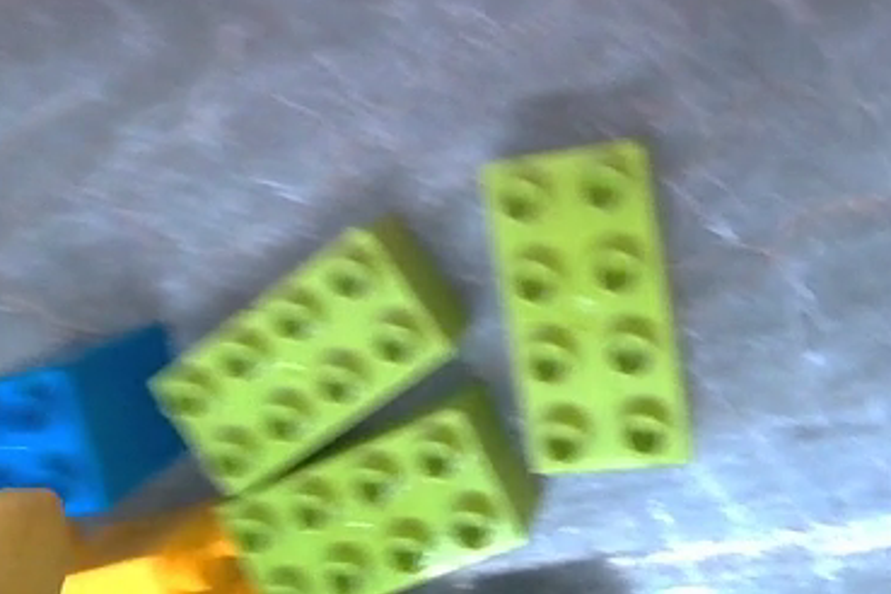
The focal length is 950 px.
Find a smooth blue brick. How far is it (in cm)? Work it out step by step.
Location: (73, 423)
Edges: (50, 365), (98, 512)
Size in the image = √((98 − 50)² + (512 − 365)²) = 155 px
True size ≈ 3.2 cm
Distance = focal length × true size ÷ size in the image = 950 × 3.2 ÷ 155 = 19.6 cm
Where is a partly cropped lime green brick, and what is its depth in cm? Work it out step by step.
Location: (573, 216)
Edges: (562, 153), (614, 467)
Size in the image = √((614 − 562)² + (467 − 153)²) = 318 px
True size ≈ 6.2 cm
Distance = focal length × true size ÷ size in the image = 950 × 6.2 ÷ 318 = 18.5 cm
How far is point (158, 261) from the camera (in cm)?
22.8
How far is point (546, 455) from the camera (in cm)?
18.6
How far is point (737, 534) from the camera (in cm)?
20.0
